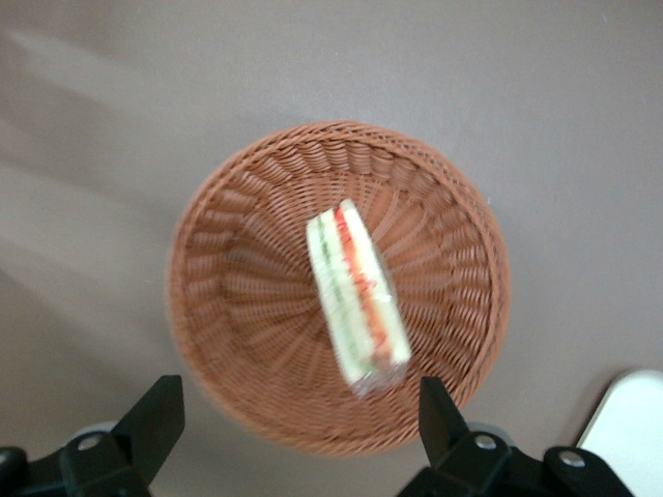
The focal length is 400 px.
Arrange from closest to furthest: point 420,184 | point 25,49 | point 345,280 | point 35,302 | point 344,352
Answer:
point 344,352 → point 345,280 → point 420,184 → point 25,49 → point 35,302

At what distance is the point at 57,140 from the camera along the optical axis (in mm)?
383

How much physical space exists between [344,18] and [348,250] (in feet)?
0.69

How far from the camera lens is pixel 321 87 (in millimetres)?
366

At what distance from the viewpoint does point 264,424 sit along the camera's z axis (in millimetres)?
367

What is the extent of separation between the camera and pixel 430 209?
14.00 inches

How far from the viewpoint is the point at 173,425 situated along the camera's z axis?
0.14 meters

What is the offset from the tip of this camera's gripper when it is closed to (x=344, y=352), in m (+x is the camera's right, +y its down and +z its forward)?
(0.019, 0.016, 0.114)

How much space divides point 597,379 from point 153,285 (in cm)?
45.3

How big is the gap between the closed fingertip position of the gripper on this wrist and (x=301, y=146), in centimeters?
21.6

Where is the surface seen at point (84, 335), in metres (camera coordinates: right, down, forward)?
(-0.259, 0.085, 0.413)

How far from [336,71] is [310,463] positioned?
393 mm

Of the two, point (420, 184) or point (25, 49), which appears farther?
point (25, 49)

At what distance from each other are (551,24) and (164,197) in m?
0.39

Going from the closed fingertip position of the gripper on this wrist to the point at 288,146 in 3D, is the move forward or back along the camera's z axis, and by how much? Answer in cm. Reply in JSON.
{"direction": "forward", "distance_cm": 16.2}

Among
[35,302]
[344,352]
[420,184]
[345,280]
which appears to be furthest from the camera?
[35,302]

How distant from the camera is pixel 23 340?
0.42m

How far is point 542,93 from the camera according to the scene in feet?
1.18

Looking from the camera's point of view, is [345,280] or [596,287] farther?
[596,287]

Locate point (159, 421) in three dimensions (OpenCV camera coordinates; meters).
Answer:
(-0.056, 0.053, 0.127)

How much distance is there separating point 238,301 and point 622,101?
396mm

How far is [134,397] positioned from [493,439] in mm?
419

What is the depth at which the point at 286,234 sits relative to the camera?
1.232 ft

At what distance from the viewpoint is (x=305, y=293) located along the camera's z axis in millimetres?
384

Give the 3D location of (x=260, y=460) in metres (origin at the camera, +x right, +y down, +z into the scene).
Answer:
(-0.079, 0.220, 0.426)

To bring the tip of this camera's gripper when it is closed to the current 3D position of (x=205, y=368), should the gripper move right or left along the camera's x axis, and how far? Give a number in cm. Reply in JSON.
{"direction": "left", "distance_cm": 10.4}
